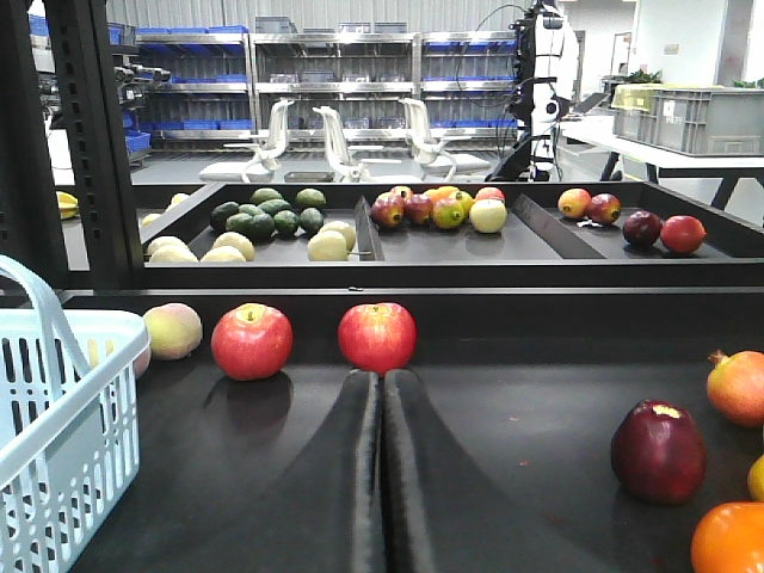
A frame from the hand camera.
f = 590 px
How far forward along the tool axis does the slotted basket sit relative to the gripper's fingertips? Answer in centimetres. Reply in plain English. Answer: Ignoring sideways offset, the slotted basket is ahead of the fingertips along the gripper's axis by 26.1 cm.
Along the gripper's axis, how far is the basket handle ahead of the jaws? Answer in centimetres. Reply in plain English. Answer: The gripper's remaining advance to be level with the basket handle is 25.7 cm.
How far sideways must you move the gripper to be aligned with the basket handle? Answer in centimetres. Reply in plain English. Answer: The TCP must translate sideways to align with the basket handle, by 21.5 cm left.
